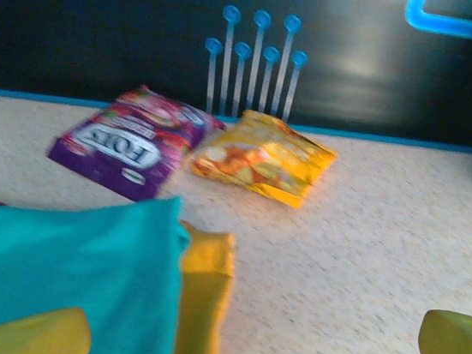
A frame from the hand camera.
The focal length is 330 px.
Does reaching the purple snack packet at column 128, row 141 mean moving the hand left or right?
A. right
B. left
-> B
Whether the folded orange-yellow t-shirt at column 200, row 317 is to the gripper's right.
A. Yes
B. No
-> B
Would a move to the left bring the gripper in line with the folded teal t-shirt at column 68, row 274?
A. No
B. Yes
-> B
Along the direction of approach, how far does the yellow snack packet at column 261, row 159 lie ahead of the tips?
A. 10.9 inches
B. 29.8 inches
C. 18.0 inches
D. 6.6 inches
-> A
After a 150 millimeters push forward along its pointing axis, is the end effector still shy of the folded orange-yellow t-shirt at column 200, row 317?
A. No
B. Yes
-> A
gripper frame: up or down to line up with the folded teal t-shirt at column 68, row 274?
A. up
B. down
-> B
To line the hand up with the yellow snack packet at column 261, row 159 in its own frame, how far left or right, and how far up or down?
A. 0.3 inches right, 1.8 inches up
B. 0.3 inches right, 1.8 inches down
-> B
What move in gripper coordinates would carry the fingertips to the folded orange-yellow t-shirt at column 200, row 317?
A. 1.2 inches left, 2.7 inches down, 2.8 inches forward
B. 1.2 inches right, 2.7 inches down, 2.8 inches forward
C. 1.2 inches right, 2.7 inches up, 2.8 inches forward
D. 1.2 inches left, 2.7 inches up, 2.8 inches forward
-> A
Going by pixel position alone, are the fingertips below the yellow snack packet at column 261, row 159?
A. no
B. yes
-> B
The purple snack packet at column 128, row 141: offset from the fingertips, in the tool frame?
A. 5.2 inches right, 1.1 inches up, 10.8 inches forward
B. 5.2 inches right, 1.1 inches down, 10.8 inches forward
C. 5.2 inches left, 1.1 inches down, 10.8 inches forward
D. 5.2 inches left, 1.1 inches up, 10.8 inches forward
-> C
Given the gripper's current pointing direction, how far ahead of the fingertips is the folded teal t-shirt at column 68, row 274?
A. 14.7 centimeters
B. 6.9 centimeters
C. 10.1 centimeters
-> B
